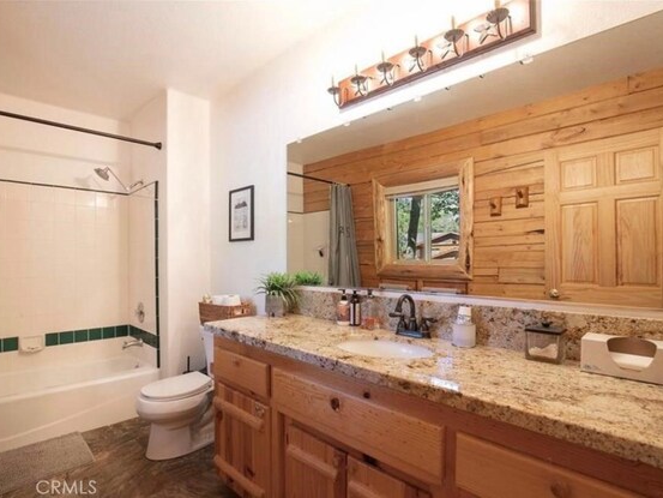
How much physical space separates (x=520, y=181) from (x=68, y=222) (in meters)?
3.38

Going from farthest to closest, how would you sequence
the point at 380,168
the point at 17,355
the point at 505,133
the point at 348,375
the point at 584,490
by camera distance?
the point at 17,355, the point at 380,168, the point at 505,133, the point at 348,375, the point at 584,490

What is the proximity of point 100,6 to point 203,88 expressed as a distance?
94cm

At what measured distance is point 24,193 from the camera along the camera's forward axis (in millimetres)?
2720

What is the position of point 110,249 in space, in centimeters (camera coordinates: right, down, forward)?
(-205, 0, 314)

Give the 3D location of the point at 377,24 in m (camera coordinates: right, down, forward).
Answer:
(0.22, -1.13, 1.78)

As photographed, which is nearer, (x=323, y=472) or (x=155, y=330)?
(x=323, y=472)

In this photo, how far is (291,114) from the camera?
2186mm

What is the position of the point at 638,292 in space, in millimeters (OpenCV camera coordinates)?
(931, 131, 1123)

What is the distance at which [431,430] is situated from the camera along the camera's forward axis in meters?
0.95

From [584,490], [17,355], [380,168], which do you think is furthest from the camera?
[17,355]

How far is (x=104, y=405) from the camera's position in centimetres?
244

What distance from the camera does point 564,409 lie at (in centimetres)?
80

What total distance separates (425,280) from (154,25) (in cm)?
201

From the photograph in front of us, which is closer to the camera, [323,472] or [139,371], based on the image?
[323,472]

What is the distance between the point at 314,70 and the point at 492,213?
1.35 metres

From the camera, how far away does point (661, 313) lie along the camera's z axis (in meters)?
1.10

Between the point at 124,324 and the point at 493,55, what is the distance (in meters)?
3.44

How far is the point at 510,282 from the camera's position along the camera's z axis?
135 centimetres

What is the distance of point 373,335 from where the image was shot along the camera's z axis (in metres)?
1.55

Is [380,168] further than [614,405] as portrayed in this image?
Yes

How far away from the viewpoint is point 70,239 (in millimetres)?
2926

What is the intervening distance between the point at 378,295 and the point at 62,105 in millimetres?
3081
